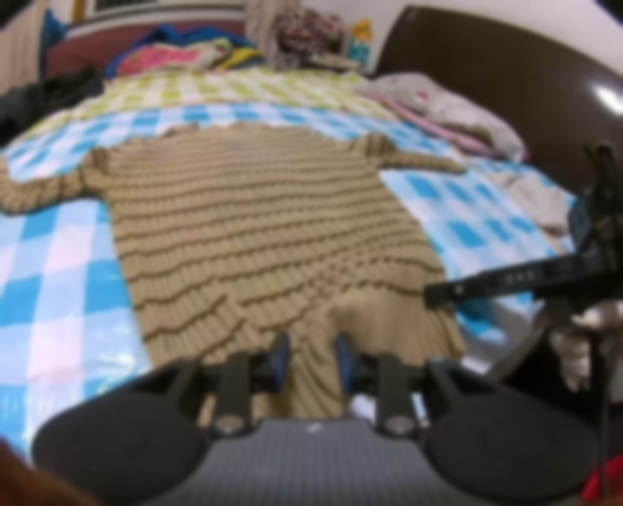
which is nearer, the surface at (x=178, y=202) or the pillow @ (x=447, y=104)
The surface at (x=178, y=202).
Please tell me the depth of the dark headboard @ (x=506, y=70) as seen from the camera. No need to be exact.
787 mm.
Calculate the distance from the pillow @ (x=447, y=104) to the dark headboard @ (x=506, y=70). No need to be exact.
416 mm.
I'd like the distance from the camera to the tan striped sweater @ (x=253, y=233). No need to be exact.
278 mm.
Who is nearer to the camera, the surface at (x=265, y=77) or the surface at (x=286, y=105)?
The surface at (x=286, y=105).
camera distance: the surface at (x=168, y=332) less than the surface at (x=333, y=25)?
Yes.
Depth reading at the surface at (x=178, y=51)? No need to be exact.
1283 mm.
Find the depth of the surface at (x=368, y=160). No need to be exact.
440 mm.
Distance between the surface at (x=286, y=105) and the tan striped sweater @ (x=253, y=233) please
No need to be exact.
581 mm.
